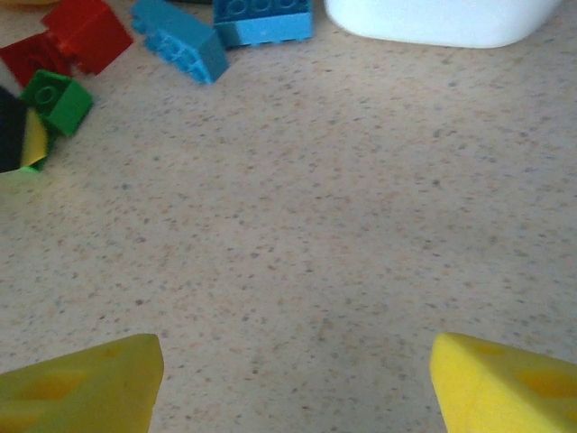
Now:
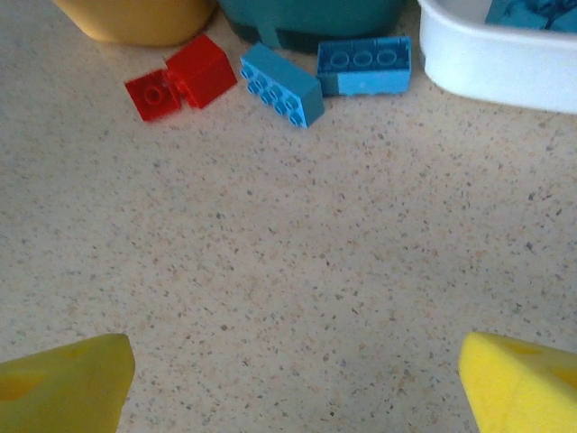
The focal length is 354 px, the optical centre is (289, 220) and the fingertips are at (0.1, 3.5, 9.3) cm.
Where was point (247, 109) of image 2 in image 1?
[146, 70]
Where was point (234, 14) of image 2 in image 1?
out of view
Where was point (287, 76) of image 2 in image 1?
[180, 27]
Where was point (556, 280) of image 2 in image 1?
[462, 212]
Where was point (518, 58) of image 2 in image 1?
out of view
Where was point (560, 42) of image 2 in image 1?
out of view
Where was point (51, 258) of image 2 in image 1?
out of view
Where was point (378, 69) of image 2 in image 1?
[277, 13]
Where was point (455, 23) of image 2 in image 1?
out of view
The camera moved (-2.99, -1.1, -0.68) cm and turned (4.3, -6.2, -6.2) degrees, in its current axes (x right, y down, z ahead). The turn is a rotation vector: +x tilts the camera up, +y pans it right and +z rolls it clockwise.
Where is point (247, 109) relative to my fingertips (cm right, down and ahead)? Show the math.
Same point in image 1: (146, 70)
Lens distortion: small
Corrected for the turn = (146, 70) rotated by (-4.3, 6.2, 6.2) degrees = (207, 93)
Shift in x = 207 − 247 = -40 px
Pixels from centre = 207 − 289 = -82 px
Depth = (focal length × move right − pixels from centre × move ahead) / shift = (354 × (-2.99) − (-82) × (-0.68)) / (-40) = (-1058.46 − 55.76) / (-40) = -1114.22 / (-40) = 27.9 cm
Right of the camera = (x − centre x) × depth / focal length = (247 − 289) × 27.9 / 354 = -3.3 cm
Down from the camera = (y − centre y) × depth / focal length = (109 − 220) × 27.9 / 354 = -8.7 cm
Offset = (right, down, depth) − fingertips = (-3.3, -8.7, 27.9) − (0.1, 3.5, 9.3) = (-3.4, -12.2, 18.6) cm
If I closed now, would that point be between the fingertips? no
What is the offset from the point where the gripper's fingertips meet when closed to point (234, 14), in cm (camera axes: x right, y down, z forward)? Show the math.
Same point in image 1: out of view, so can't triangulate
Depth by eye ≈ 26.6 cm
Right of the camera = (x − centre x) × depth / focal length = (234 − 289) × 26.6 / 354 = -4.1 cm
Down from the camera = (y − centre y) × depth / focal length = (14 − 220) × 26.6 / 354 = -15.5 cm
Offset = (right, down, depth) − fingertips = (-4.1, -15.5, 26.6) − (0.1, 3.5, 9.3) = (-4.2, -19.0, 17.3) cm
If I closed now, would that point be between the fingertips? no
